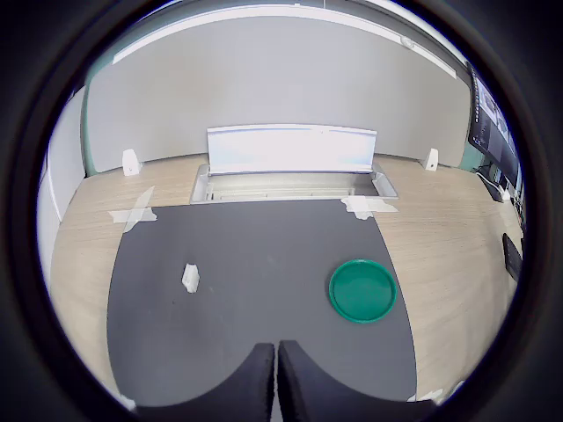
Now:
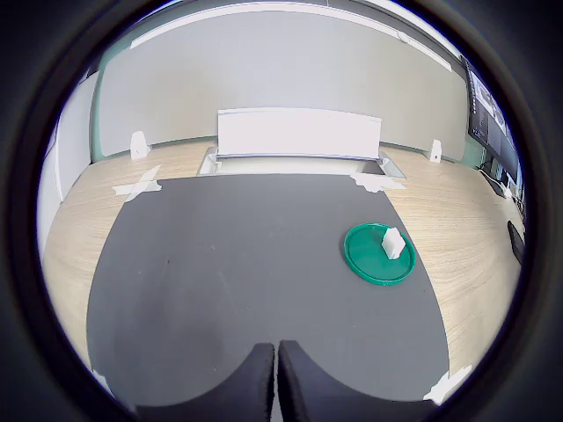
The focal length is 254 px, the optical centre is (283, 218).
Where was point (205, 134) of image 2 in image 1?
[196, 151]
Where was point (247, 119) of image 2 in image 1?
[237, 137]
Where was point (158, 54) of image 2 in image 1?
[140, 70]
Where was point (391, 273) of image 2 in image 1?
[371, 312]
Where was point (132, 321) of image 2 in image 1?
[150, 355]
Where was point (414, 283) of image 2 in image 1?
[392, 320]
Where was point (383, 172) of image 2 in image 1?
[375, 189]
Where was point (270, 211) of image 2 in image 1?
[261, 248]
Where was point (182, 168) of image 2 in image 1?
[175, 192]
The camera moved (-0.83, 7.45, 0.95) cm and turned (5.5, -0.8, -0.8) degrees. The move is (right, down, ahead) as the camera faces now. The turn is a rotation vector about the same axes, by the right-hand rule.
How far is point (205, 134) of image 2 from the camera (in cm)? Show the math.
In image 1: (196, 151)
Lens distortion: too large to triangulate
Depth by eye ≈ 43.1 cm
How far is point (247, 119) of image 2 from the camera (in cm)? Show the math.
In image 1: (237, 137)
Lens distortion: too large to triangulate
Depth by eye ≈ 40.5 cm
